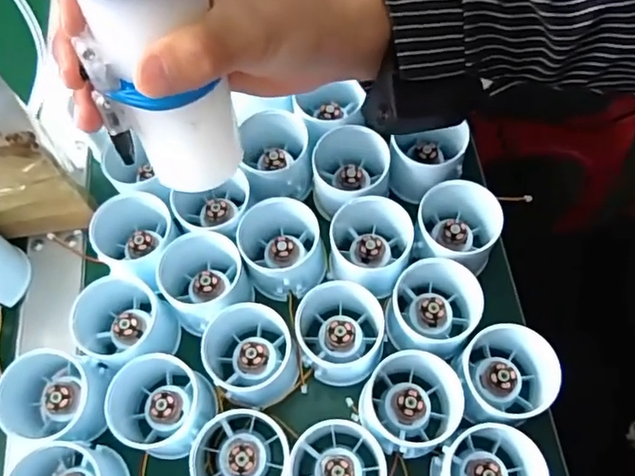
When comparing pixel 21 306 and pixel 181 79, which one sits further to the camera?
pixel 21 306

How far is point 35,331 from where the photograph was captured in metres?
0.404

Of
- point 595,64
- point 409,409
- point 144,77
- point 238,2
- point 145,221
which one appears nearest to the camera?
point 144,77

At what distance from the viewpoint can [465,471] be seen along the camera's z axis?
0.319 meters

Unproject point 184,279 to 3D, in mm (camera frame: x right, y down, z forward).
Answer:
(-91, 29, 382)

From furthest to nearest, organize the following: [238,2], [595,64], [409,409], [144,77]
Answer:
1. [595,64]
2. [409,409]
3. [238,2]
4. [144,77]

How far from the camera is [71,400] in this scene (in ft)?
1.107

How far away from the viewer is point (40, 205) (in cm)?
37.9

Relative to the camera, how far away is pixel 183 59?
9.09 inches

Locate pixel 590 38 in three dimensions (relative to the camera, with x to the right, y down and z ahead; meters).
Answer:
(0.167, -0.122, 0.343)

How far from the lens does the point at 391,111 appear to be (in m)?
0.299

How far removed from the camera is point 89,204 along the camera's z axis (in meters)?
0.388

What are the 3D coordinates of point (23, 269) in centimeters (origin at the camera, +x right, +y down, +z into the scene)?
(-21.1, 2.2, 40.2)

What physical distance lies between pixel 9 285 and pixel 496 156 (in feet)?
2.272

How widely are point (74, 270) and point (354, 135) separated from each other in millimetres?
231

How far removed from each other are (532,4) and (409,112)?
4.08 inches

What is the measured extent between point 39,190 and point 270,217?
15.1cm

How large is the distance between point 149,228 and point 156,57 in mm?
187

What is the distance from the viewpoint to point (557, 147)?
841 mm

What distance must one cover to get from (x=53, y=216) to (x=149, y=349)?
121 mm

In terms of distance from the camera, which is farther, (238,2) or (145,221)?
(145,221)

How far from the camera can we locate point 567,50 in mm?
347

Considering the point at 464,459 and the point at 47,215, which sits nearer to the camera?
the point at 464,459
